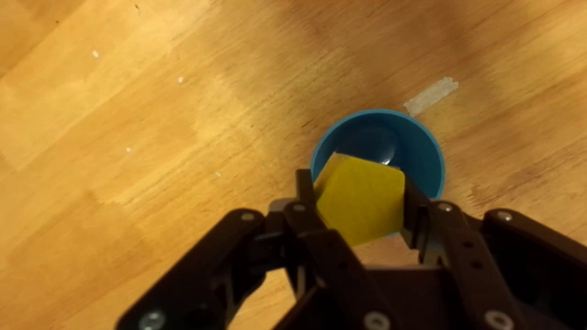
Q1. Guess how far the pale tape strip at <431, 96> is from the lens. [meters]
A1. 0.28 m

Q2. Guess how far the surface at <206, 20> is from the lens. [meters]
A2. 0.30 m

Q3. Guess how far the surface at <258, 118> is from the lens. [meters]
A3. 0.31 m

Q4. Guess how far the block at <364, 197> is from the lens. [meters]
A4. 0.15 m

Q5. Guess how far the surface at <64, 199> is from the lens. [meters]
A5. 0.36 m

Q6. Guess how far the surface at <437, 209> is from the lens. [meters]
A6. 0.12 m

